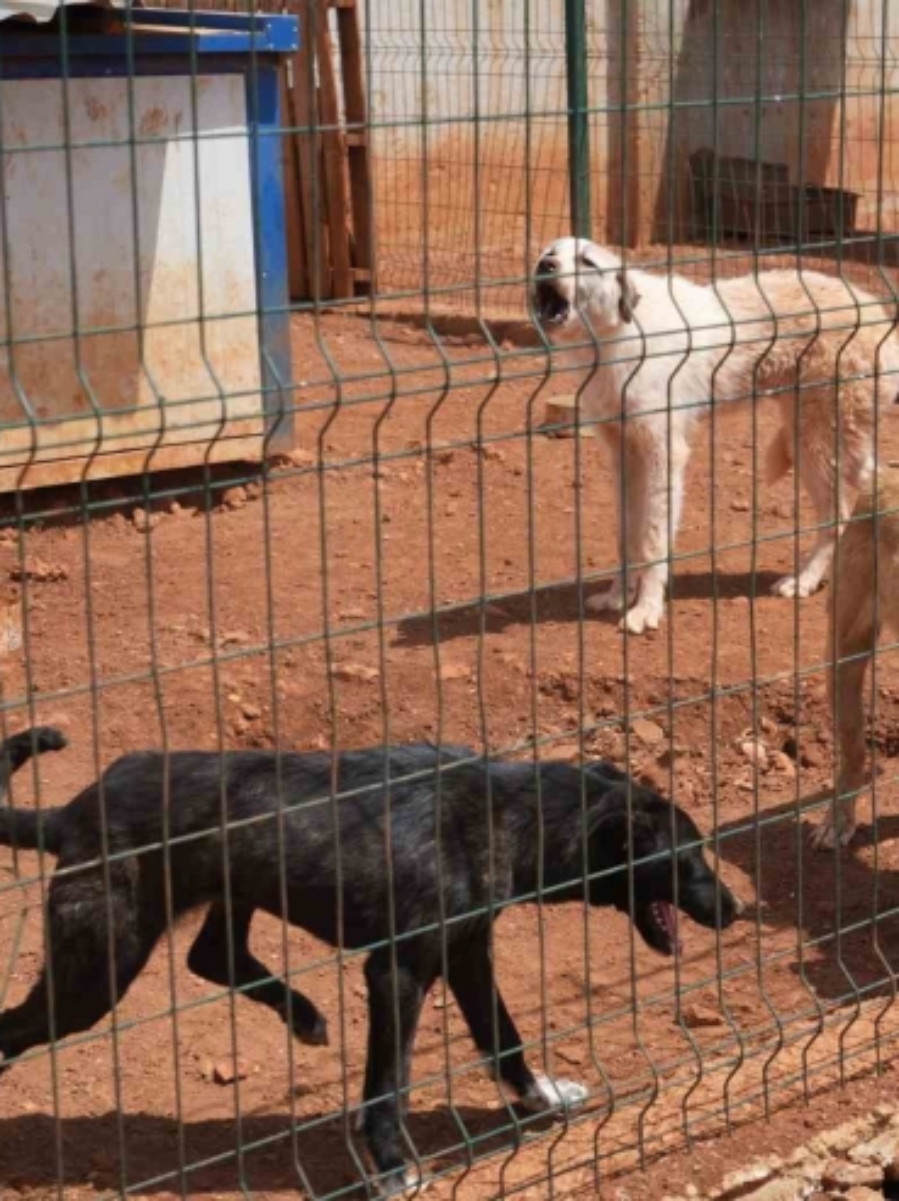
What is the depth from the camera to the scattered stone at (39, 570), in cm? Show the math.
Opposite edges: (9, 572), (69, 572)
True span parallel to the image plane ≈ 22.8 cm
Span in the image = 69 - 9 = 60 px
Focal length ≈ 2180 px
Distance from the camera = focal length × true span / span in the image = 2180 × 22.8 / 60 = 828.4 cm
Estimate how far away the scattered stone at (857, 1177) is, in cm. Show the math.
Opposite edges: (822, 1176), (885, 1180)
True span parallel to the image plane ≈ 12.8 cm
Span in the image = √((885 - 822)² + (1180 - 1176)²) = 63 px
Distance from the camera = focal length × true span / span in the image = 2180 × 12.8 / 63 = 442.9 cm
